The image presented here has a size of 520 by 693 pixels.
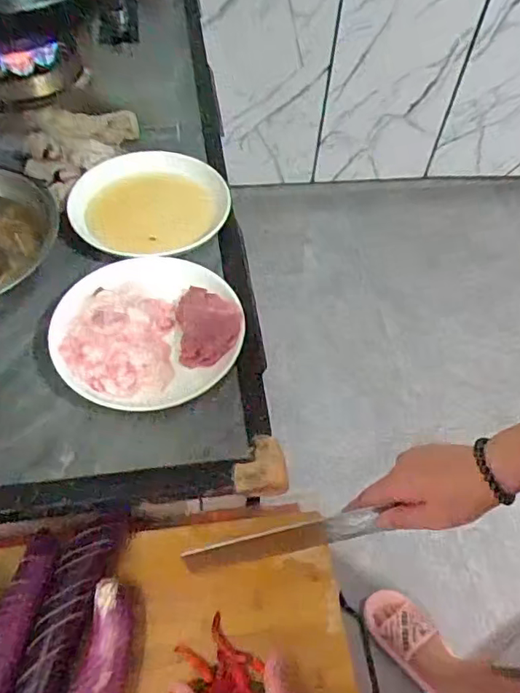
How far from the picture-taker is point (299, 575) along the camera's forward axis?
1.915ft

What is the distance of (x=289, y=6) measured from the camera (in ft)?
4.28

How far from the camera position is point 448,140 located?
73.12 inches

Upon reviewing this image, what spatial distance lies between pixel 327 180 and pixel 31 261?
146.4 centimetres

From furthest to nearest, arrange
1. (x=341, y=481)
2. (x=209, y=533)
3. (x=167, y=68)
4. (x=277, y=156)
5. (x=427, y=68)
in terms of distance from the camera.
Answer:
(x=277, y=156)
(x=427, y=68)
(x=341, y=481)
(x=167, y=68)
(x=209, y=533)

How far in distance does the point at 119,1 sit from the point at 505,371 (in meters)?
1.34

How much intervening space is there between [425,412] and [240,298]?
43.08 inches

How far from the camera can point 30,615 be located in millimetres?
493

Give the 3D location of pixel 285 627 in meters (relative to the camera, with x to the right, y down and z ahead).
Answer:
(0.026, 0.287, 0.563)

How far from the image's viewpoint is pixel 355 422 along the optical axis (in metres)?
1.51

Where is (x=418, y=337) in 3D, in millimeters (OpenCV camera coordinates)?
(472, -27, 1647)

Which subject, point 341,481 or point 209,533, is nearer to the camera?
point 209,533

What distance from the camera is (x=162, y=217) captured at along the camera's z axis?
669 mm

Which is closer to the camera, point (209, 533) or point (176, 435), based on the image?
point (176, 435)

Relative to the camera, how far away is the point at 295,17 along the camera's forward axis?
1.35 m

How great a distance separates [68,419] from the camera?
20.76 inches

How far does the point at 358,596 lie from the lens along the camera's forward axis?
1257mm

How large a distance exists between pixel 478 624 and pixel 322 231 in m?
1.21

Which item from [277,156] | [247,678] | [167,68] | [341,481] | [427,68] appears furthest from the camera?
[277,156]

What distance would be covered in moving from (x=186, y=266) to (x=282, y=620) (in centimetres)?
39.0

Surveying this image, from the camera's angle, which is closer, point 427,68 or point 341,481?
point 341,481

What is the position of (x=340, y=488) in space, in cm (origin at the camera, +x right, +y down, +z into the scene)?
(20.5, 36.1, 140.9)

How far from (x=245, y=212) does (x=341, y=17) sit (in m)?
0.69
